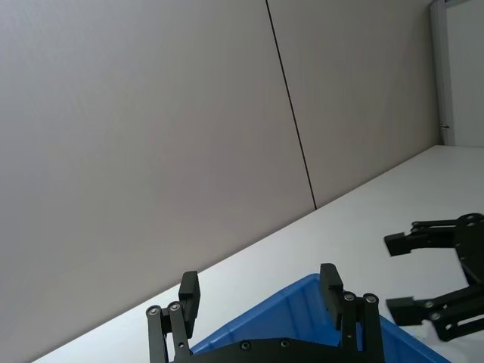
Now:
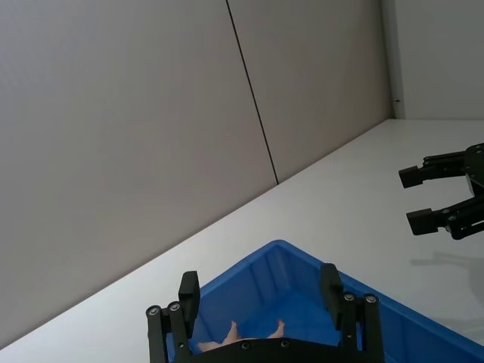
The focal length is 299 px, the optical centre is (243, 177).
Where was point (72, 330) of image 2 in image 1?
[111, 342]
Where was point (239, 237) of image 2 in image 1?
[275, 263]
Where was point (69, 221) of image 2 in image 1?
[115, 236]
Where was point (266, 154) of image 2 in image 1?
[305, 179]
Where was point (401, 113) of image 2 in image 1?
[451, 139]
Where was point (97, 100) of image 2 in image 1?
[148, 125]
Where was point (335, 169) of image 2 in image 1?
[376, 196]
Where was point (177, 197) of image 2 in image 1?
[215, 218]
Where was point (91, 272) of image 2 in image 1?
[131, 286]
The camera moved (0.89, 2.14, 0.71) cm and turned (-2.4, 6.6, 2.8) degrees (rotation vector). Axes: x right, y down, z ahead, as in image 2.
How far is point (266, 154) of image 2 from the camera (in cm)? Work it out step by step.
In image 1: (305, 179)
Lens distortion: small
With the camera's turn undone = (305, 179) rotated by (2.4, -6.6, -2.8) degrees = (270, 164)
Parallax in y = 164 - 154 = 10 px
Pixels from centre = 164 - 177 = -13 px
Depth = (focal length * move down - pixels from centre * move ahead) / parallax = (299 * 2.14 - (-13) * 0.71) / 10 = (639.86 - (-9.23)) / 10 = 649.09 / 10 = 64.9 cm
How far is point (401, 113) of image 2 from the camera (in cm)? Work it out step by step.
In image 1: (451, 139)
Lens distortion: small
With the camera's turn undone = (451, 139) rotated by (2.4, -6.6, -2.8) degrees = (402, 121)
Parallax in y = 121 - 113 = 8 px, too small to triangulate
Estimated depth ~ 80.6 cm
